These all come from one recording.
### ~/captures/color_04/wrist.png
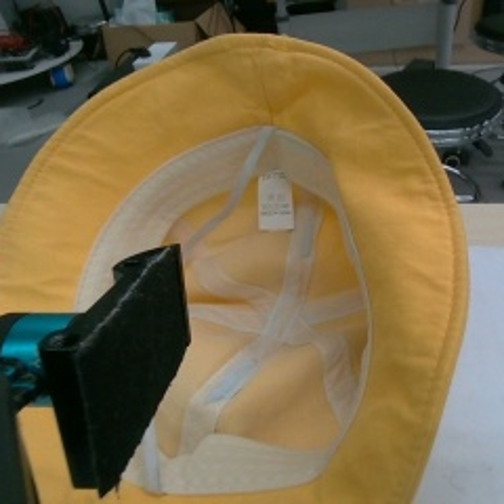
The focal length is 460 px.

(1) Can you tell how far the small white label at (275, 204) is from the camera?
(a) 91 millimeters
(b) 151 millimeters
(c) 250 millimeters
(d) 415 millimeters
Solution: (c)
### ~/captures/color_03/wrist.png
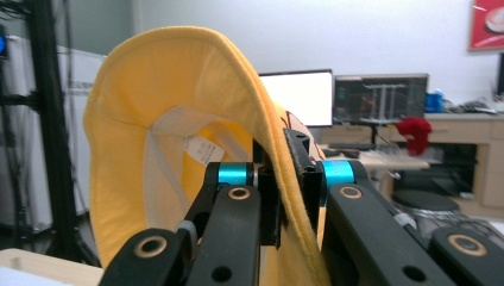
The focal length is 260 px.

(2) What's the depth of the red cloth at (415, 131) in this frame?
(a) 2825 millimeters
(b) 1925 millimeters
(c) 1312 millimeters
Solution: (c)
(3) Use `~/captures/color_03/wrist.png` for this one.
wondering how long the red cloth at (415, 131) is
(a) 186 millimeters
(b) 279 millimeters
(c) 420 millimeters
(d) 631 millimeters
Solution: (a)
